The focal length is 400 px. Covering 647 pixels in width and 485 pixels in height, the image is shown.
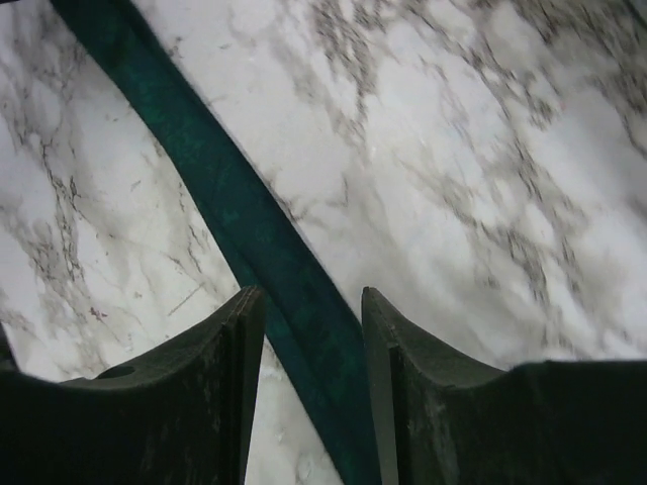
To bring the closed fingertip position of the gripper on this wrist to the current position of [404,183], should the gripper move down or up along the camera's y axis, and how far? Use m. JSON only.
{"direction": "up", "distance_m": 0.052}

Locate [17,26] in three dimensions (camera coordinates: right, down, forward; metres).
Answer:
(-0.234, -0.165, 0.297)

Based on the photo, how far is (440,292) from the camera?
0.646ft

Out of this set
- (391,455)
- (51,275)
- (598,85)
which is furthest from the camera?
(51,275)

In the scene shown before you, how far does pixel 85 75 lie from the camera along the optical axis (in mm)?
274

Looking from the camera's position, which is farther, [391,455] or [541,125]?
[541,125]

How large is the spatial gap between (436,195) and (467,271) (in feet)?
0.135

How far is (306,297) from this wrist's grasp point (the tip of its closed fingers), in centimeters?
6.3

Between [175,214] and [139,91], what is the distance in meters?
0.082

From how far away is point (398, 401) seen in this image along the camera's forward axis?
0.072 m

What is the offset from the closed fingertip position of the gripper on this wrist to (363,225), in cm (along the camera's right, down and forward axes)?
(2.5, -3.0, 6.2)

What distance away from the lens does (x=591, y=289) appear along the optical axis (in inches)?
7.03

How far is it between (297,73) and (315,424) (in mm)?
196

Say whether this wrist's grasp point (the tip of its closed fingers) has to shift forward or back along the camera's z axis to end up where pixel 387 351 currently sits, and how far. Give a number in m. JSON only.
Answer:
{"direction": "back", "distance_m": 0.063}

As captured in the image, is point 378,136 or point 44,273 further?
point 44,273

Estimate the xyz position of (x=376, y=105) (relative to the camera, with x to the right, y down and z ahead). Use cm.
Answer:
(2.7, -7.6, 21.4)

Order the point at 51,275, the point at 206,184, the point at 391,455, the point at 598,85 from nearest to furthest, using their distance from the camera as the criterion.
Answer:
the point at 391,455, the point at 598,85, the point at 206,184, the point at 51,275

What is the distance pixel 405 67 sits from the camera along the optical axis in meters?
0.211

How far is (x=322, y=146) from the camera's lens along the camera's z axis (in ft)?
0.723

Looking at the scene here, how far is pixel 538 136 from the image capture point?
19.0 cm

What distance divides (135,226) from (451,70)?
0.683ft

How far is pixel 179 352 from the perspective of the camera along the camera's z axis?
0.086 metres

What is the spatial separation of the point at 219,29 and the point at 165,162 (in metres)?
0.090

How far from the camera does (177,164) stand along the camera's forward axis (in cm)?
24.2

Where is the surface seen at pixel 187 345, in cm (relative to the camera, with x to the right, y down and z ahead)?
(-3.2, 2.3, 9.0)

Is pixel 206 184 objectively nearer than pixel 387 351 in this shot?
No

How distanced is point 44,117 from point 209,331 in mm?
277
